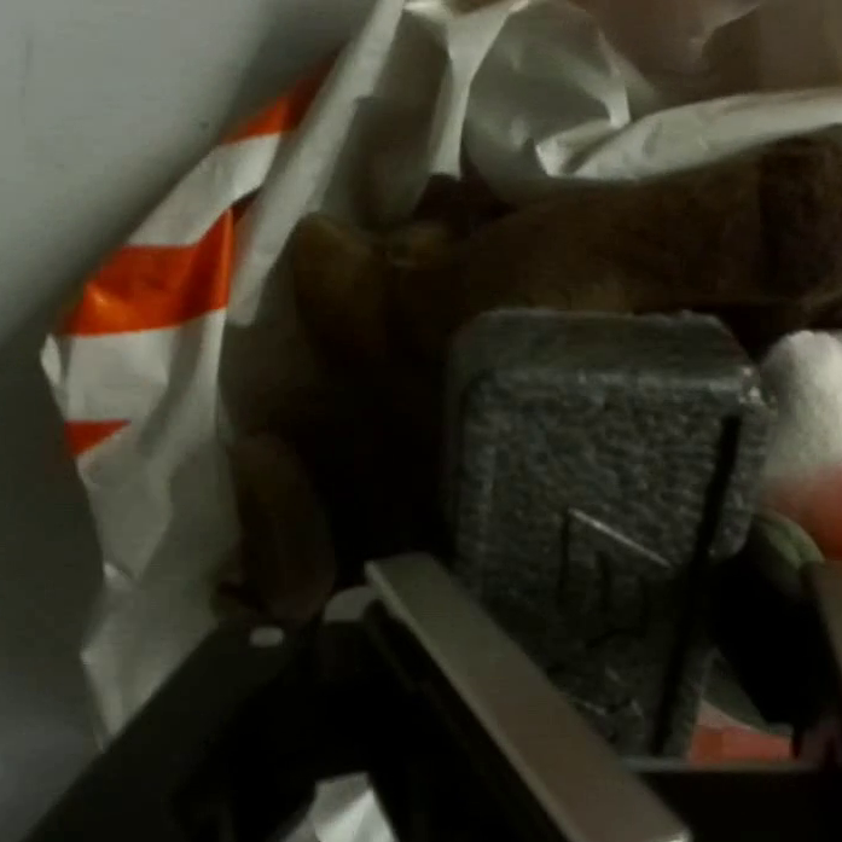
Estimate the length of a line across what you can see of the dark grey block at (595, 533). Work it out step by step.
True size: about 4.8 cm
Edge pixels: (450, 531), (747, 537)
Size in pixels = sqrt((747 - 450)^2 + (537 - 531)^2) = 297 px
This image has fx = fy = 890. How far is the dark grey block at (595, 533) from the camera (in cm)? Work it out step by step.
Distance from the camera = focal length * true size / size in pixels = 890 * 4.8 / 297 = 14.4 cm
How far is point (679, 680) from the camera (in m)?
0.156
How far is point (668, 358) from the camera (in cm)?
13.6
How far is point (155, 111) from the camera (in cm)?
21.2
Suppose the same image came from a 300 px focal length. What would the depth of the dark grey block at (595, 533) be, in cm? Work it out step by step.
Distance from the camera = focal length * true size / size in pixels = 300 * 4.8 / 297 = 4.8 cm
